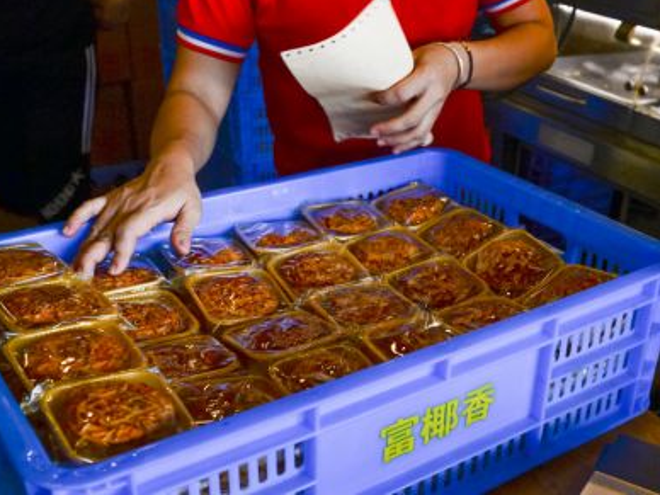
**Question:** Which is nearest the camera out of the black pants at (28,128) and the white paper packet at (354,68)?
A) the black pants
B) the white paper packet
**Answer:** B

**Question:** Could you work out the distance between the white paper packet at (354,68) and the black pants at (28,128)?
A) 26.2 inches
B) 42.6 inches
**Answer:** B

